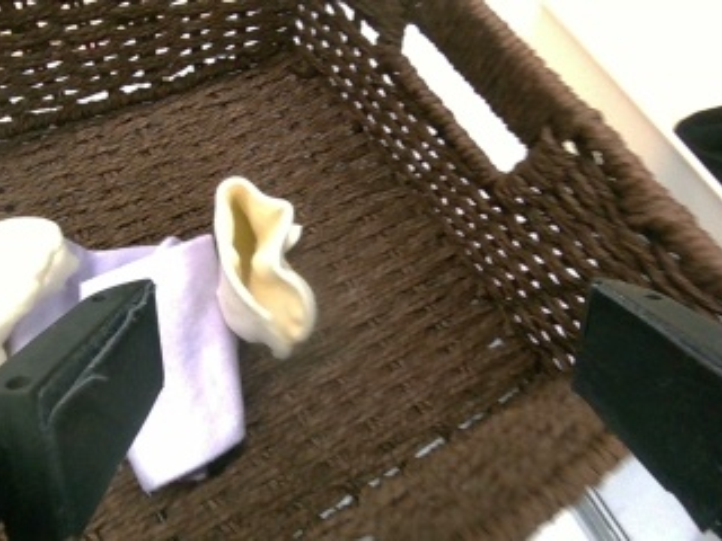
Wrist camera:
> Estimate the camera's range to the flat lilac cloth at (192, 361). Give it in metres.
0.188 metres.
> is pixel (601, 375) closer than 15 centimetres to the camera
Yes.
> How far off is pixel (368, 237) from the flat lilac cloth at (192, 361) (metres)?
0.117 metres.
